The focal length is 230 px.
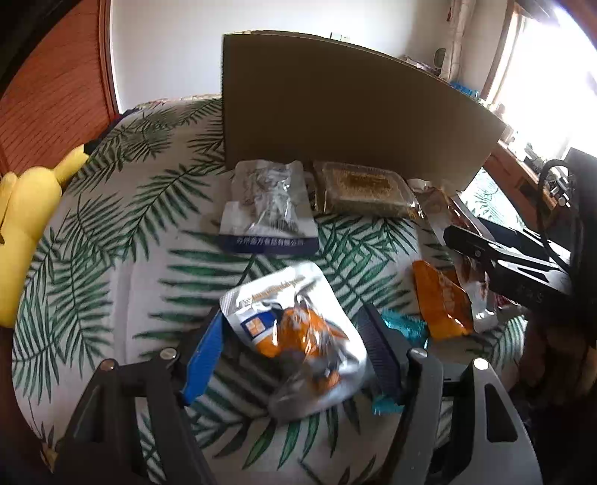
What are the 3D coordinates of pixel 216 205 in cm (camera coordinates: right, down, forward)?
(-6.2, -3.2, 16.7)

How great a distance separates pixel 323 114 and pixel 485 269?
16.9 centimetres

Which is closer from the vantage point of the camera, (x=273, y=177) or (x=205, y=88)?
(x=273, y=177)

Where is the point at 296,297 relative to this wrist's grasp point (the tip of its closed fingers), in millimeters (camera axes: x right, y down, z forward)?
(0, -9, -13)

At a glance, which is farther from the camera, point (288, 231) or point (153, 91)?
point (153, 91)

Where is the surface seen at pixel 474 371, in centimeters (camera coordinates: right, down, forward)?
(6.3, 4.4, 5.4)

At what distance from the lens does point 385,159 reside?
0.657ft

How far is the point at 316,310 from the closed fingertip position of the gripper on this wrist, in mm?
20

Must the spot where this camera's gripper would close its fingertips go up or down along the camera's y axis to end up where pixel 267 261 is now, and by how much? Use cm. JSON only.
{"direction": "up", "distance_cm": 2.6}

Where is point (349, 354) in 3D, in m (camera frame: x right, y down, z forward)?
(0.025, 0.050, 0.098)

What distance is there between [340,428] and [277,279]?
0.090m

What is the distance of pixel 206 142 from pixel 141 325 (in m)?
0.198

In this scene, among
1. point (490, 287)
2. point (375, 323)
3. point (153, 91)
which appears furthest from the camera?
point (153, 91)

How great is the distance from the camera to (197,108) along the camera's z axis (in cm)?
27.9

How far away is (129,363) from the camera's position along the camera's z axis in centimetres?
9.1

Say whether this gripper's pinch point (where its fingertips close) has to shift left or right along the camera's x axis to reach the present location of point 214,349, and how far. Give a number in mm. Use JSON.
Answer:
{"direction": "left", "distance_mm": 37}

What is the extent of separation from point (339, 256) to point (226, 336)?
0.091 metres

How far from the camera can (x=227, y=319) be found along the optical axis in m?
0.104

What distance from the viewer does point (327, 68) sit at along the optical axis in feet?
0.403

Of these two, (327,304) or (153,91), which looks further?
(153,91)

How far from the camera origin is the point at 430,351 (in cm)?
12.2

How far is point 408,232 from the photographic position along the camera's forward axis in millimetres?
183

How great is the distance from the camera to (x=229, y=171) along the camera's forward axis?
0.193 metres

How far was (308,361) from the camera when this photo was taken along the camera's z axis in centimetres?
9.5

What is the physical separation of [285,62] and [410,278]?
7.02 inches

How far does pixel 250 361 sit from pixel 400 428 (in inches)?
3.30

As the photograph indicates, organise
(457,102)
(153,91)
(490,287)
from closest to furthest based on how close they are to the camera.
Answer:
(490,287), (457,102), (153,91)
